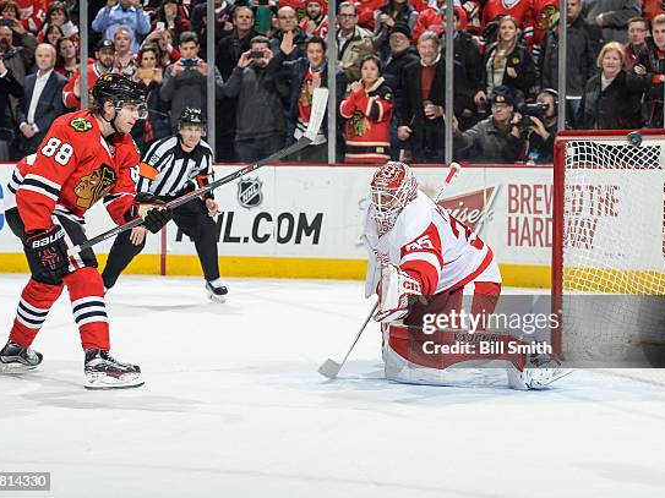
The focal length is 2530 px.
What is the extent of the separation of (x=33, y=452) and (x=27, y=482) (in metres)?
0.74

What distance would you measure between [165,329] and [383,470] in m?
5.63

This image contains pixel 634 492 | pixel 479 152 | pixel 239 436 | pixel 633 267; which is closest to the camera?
pixel 634 492

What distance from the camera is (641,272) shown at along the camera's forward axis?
38.2ft

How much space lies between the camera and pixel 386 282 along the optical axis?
8.80 m

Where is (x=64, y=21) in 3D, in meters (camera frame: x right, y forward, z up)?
(-1.87, 17.68, 1.59)

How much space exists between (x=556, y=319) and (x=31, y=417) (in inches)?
93.9

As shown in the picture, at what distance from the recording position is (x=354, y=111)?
1678 centimetres

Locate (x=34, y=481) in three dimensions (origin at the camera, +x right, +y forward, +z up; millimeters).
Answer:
(-741, 6315, -580)

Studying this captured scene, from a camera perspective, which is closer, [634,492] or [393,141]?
[634,492]

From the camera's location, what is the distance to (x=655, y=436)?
296 inches

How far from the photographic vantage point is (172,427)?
774 centimetres

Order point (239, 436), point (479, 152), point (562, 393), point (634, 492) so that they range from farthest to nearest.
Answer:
1. point (479, 152)
2. point (562, 393)
3. point (239, 436)
4. point (634, 492)

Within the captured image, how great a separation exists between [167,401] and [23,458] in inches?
68.5

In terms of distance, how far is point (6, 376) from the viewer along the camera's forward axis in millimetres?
9605

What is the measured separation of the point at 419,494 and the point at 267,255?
10.6 metres

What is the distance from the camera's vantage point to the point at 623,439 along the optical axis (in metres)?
7.42

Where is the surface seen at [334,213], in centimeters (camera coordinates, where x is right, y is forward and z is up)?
(2, 1653, 23)

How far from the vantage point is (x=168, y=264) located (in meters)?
17.0

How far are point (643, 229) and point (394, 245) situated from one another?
12.7ft

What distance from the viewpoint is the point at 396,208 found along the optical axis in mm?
8984

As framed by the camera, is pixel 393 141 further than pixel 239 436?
Yes
